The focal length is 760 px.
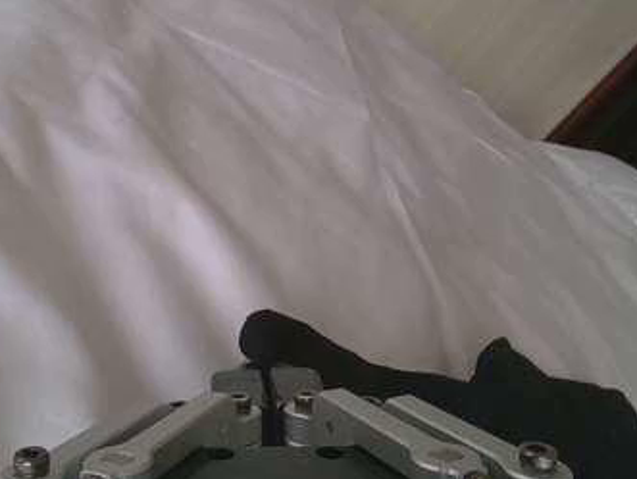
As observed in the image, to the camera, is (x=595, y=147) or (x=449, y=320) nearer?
(x=449, y=320)

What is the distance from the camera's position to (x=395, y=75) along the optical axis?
3.025 feet

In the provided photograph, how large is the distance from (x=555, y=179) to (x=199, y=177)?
899 millimetres

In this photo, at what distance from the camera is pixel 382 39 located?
3.541ft

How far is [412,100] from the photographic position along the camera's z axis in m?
0.866

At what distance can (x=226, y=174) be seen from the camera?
0.382 meters

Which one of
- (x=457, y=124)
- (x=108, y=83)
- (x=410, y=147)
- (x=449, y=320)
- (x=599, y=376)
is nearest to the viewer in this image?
(x=108, y=83)

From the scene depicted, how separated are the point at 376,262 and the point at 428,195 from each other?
199 mm

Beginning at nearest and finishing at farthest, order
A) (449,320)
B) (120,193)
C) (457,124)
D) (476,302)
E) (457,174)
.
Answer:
(120,193) < (449,320) < (476,302) < (457,174) < (457,124)

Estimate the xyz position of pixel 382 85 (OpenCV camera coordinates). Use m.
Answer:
(0.066, -0.165, 0.824)

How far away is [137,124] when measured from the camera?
35.6 centimetres

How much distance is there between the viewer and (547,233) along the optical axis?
80.3 centimetres

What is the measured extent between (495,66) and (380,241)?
3.243 m

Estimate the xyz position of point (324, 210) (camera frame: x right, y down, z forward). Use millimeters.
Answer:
(2, -16, 420)

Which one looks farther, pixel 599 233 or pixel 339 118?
pixel 599 233

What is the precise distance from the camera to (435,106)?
91.9cm

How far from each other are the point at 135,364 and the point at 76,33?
0.233 meters

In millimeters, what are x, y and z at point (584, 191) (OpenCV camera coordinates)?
(459, -86, 1395)

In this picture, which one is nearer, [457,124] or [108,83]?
[108,83]

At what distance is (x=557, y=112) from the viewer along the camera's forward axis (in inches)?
143.37

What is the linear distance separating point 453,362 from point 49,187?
0.210m

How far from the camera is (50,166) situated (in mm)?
289

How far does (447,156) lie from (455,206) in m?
0.140
